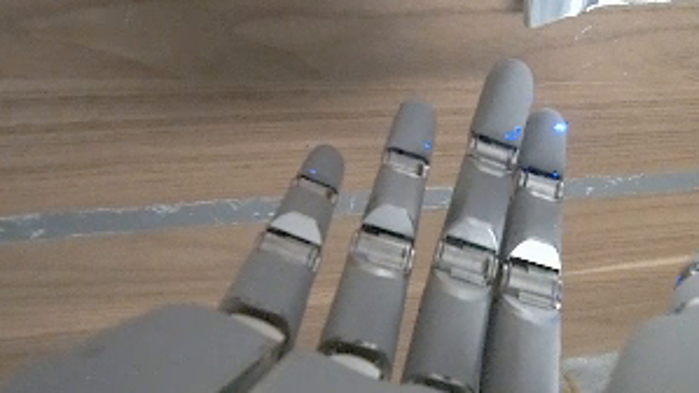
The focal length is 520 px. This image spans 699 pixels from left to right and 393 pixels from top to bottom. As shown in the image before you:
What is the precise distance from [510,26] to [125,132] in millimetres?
175

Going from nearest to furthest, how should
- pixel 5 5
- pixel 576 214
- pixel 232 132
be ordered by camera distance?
pixel 5 5 → pixel 232 132 → pixel 576 214

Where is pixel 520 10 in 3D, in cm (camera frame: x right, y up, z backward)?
(7.6, 7.5, -22.5)

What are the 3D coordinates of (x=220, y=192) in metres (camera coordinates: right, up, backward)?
(-0.061, 0.000, -0.294)

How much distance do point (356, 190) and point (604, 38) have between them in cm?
14.8

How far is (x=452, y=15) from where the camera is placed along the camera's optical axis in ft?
0.744

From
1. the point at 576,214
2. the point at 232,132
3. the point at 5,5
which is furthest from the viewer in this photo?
the point at 576,214

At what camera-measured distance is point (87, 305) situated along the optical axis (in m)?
0.355

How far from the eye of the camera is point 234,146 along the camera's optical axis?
0.272 m

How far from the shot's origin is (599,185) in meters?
0.313

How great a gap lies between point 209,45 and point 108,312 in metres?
0.199

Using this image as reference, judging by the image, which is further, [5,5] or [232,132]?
[232,132]

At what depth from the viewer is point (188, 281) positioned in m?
0.347

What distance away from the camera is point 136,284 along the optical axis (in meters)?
0.344

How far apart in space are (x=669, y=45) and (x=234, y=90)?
0.208 meters

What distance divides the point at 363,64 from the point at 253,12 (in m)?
0.047

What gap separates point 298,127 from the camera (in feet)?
0.874

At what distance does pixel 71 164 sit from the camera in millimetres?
275

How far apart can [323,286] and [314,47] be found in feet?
0.561

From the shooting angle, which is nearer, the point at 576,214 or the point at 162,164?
the point at 162,164

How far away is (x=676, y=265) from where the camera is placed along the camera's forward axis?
394 mm

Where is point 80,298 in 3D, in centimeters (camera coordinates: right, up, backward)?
(-15.0, -5.8, -34.9)
